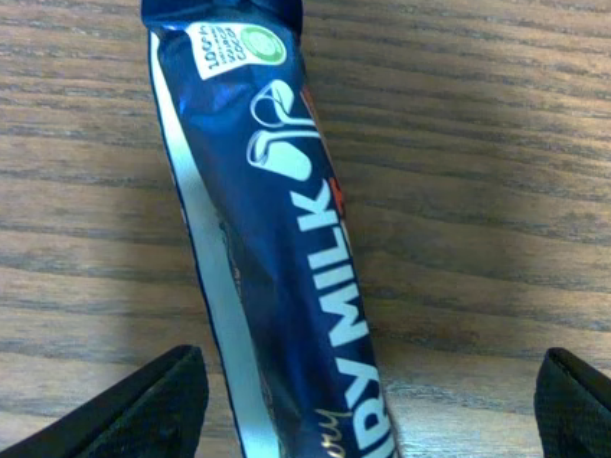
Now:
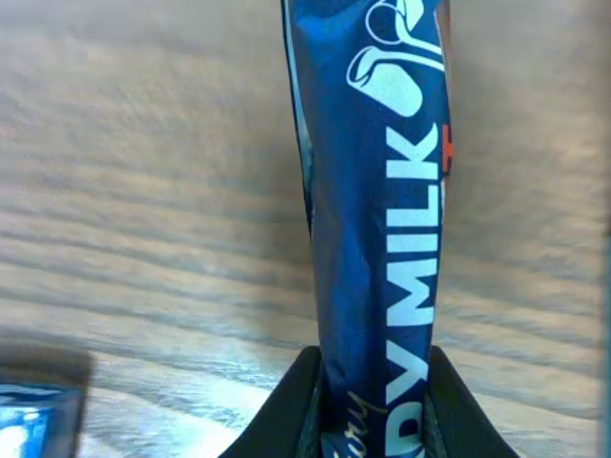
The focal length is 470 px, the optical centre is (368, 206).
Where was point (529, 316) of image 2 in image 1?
[547, 299]
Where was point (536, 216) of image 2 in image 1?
[551, 161]
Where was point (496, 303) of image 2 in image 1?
[501, 284]
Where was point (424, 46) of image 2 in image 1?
moved
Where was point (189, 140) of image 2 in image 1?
[37, 75]
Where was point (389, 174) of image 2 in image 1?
moved
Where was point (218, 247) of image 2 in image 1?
[94, 232]
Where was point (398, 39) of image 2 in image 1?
moved
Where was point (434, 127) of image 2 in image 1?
moved
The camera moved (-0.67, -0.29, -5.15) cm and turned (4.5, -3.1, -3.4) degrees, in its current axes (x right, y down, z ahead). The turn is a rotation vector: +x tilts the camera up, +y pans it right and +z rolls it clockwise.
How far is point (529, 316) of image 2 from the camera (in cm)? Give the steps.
In image 1: (547, 299)
Lens distortion: small
Corrected for the turn = (547, 299) rotated by (-4.5, 3.1, 3.4) degrees = (573, 352)
Parallax in x = 573 - 529 = 44 px
Pixels from centre = 573 - 368 = 205 px
Depth = (focal length · move right - pixels from centre · move ahead) / parallax = (470 · (-0.67) - 205 · (-5.15)) / 44 = (-314.9 - (-1055.75)) / 44 = 740.85 / 44 = 16.8 cm
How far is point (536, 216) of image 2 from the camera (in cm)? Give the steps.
In image 1: (551, 161)
Lens distortion: small
Corrected for the turn = (551, 161) rotated by (-4.5, 3.1, 3.4) degrees = (582, 209)
Parallax in x = 582 - 536 = 46 px
Pixels from centre = 582 - 368 = 214 px
Depth = (focal length · move right - pixels from centre · move ahead) / parallax = (470 · (-0.67) - 214 · (-5.15)) / 46 = (-314.9 - (-1102.1)) / 46 = 787.2 / 46 = 17.1 cm
